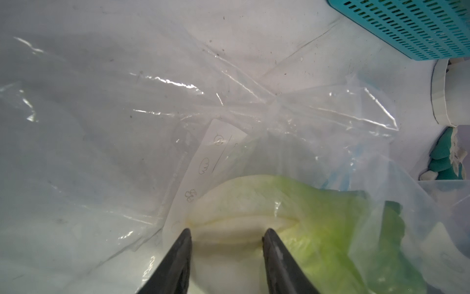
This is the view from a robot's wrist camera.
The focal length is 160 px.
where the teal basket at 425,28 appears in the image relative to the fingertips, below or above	above
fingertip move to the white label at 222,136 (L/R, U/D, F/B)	0.8 cm to the left; 2.6 cm up; 7.8 cm forward
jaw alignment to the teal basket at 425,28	26.1 cm to the right; 12.0 cm up
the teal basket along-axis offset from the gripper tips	20.2 cm
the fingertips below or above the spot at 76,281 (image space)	above
